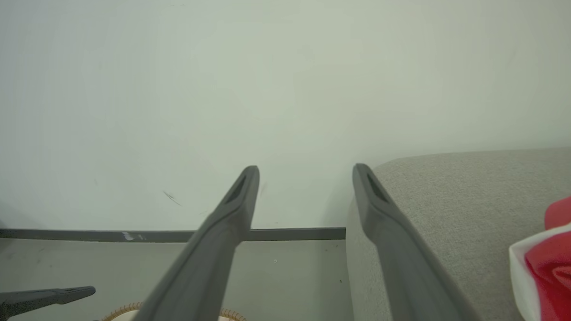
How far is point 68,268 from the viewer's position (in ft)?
2.25

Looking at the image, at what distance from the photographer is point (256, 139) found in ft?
1.69

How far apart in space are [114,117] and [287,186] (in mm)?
415

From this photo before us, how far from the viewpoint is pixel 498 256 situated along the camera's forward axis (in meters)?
0.20

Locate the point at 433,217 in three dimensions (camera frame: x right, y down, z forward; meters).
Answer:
(0.165, 0.063, 0.257)

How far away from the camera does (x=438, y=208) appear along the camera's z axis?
0.870ft

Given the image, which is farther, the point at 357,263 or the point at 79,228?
the point at 79,228

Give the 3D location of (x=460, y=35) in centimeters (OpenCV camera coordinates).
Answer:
(28.0, -20.1, 36.5)

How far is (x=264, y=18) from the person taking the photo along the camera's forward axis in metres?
0.39

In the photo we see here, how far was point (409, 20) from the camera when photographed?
0.36 meters

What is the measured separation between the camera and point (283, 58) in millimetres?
421

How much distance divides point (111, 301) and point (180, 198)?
29.9 centimetres

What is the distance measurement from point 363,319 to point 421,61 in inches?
15.98

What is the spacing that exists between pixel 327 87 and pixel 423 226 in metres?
0.29

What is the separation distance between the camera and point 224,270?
72 mm

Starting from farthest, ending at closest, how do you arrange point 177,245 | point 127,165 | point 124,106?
point 177,245 → point 127,165 → point 124,106

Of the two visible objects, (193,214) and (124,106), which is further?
(193,214)

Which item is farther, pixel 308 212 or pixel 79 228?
pixel 79 228

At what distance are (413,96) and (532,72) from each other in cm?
19.9

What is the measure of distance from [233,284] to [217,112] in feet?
1.36

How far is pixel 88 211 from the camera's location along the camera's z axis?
0.70m

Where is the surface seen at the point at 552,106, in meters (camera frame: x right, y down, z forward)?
(0.491, -0.100, 0.401)

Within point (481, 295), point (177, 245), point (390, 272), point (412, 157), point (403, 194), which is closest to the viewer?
point (390, 272)
